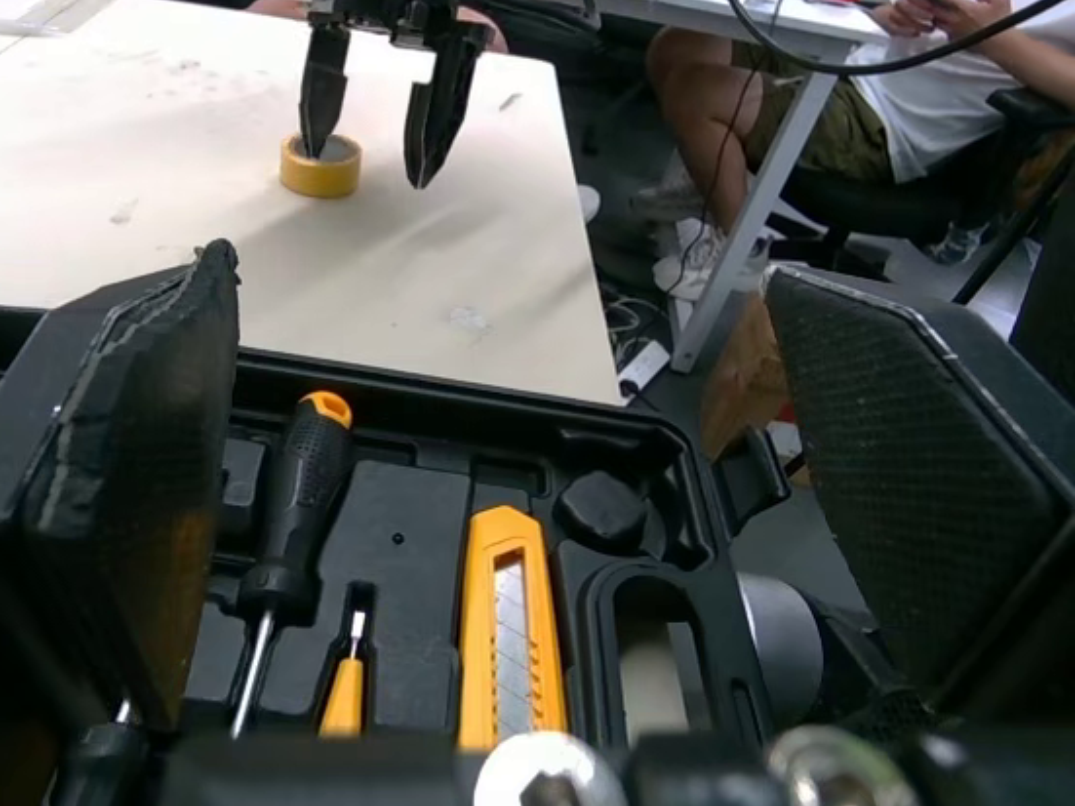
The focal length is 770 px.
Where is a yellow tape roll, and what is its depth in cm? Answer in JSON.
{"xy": [330, 176], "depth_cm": 43.1}
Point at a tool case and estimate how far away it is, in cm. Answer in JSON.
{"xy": [638, 520], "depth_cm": 24.6}
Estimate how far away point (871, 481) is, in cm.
7.5
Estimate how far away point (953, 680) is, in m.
0.066
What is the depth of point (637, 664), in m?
0.221
